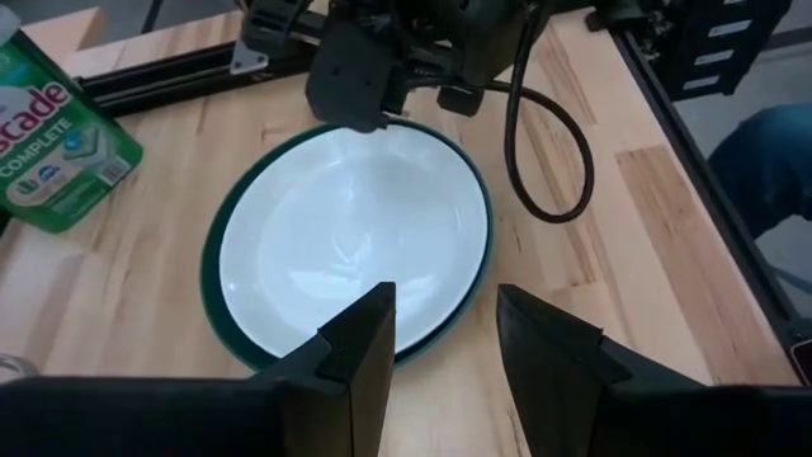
- If the end effector travels 610 mm straight along where it's pointed, does it stop short of the white plate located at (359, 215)?
- No.
- Gripper aimed at the white plate, within 40 mm?
- No.
